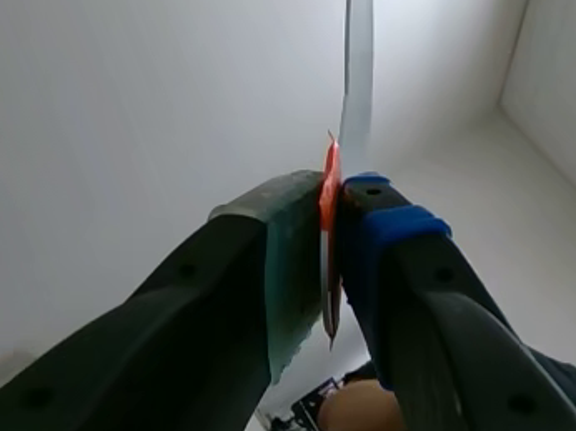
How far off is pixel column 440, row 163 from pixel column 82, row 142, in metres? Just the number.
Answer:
1.51
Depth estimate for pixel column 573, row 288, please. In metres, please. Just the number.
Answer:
2.35
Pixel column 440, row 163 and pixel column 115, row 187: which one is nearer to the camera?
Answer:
pixel column 115, row 187
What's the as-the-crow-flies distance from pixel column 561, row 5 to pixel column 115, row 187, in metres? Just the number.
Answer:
1.41
